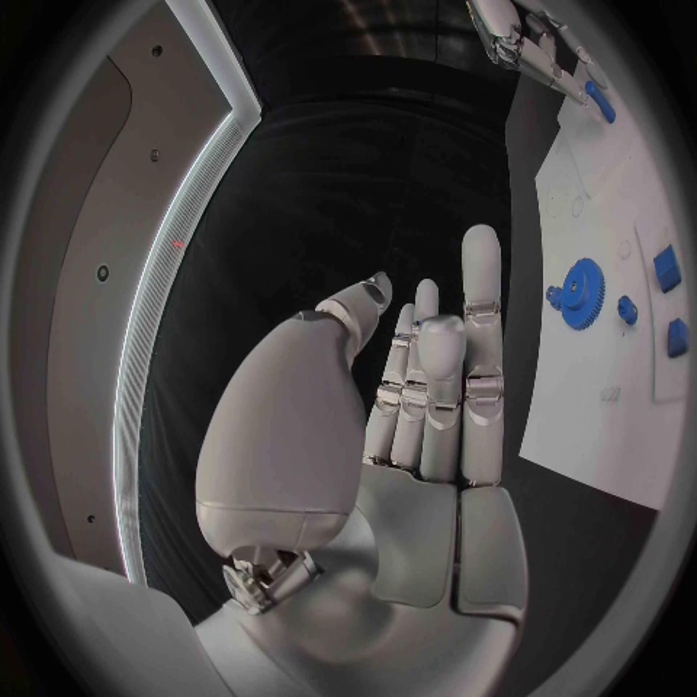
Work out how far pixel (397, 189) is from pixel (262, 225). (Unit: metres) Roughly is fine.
0.60 metres
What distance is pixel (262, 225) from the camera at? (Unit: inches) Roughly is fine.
Approximately 31 inches.
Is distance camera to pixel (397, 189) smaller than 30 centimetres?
No
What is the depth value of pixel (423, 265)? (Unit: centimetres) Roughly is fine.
Roughly 56 centimetres from the viewpoint.
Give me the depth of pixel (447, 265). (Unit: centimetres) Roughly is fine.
The depth is 56 centimetres.
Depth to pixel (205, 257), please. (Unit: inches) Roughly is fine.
Maybe 35 inches.
